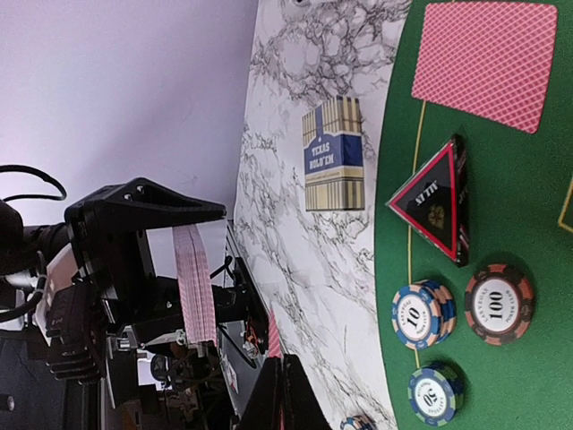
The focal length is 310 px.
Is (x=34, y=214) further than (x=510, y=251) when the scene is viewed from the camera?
Yes

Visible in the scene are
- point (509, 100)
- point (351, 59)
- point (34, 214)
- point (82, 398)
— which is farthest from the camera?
point (82, 398)

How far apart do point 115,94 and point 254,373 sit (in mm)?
590

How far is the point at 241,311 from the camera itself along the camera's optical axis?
51.0 centimetres

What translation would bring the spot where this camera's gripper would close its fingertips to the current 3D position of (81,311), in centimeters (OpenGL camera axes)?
(-9.5, 0.5, -2.8)

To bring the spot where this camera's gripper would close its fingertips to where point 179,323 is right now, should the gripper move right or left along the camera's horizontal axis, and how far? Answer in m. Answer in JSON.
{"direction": "left", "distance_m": 0.071}

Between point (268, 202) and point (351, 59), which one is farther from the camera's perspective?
point (268, 202)

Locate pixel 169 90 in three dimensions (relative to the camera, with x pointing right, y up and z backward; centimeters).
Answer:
(-20.4, 22.8, -52.0)

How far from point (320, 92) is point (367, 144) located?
0.094 m

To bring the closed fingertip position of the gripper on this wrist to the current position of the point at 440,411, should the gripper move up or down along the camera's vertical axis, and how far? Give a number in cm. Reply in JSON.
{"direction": "down", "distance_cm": 6.3}

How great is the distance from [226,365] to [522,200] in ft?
2.873

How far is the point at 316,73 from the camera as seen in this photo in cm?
29.2

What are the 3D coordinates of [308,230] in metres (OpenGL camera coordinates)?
(0.031, -0.019, -0.322)

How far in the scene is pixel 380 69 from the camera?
202 mm

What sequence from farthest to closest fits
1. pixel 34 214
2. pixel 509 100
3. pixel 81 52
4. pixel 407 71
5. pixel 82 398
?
pixel 82 398, pixel 34 214, pixel 81 52, pixel 407 71, pixel 509 100

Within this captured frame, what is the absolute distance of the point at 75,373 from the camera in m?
0.107

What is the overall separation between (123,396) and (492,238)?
3.794 ft

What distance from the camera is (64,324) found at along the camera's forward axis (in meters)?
0.109

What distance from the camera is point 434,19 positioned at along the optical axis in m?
0.144

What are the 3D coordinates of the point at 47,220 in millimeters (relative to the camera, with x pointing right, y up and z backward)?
(-508, -17, -547)

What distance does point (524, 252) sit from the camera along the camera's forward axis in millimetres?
110

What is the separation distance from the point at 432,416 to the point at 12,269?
1.016 ft

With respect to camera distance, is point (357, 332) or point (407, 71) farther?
point (357, 332)

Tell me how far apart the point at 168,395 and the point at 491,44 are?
3688mm

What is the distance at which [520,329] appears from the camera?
102mm

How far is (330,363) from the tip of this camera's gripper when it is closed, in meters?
0.216

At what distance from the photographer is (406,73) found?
0.175 meters
